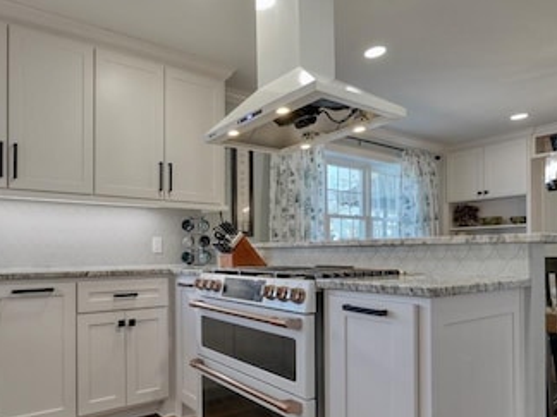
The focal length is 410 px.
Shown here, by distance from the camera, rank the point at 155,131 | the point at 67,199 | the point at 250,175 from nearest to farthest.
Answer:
the point at 67,199 < the point at 155,131 < the point at 250,175

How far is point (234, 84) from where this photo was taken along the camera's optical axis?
144 inches

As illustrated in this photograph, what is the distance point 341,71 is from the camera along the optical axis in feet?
12.1

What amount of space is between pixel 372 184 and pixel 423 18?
106 inches

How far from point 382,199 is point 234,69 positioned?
2983 mm

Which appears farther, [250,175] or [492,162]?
[492,162]

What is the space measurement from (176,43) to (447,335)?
2.44 meters

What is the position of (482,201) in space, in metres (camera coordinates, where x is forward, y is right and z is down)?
(6.29, 2.55, -0.04)

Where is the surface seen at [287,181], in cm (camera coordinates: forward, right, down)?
(404, 4, -24)

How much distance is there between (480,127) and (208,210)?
379 centimetres

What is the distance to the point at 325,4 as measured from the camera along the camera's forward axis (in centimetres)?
217

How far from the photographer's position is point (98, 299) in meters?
2.07

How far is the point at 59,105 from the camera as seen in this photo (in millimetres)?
2354

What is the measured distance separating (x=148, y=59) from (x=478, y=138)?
4.58 metres

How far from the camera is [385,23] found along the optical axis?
3.00 m

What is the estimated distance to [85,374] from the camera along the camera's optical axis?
1.98 metres

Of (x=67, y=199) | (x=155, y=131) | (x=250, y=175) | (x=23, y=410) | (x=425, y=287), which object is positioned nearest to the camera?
(x=425, y=287)

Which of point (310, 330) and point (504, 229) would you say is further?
point (504, 229)

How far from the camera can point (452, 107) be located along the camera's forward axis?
4791 millimetres

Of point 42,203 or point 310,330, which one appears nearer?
point 310,330

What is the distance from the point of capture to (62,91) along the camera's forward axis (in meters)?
2.38

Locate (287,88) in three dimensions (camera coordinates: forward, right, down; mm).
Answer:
(1921, 12, -513)

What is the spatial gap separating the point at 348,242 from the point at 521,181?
168 inches
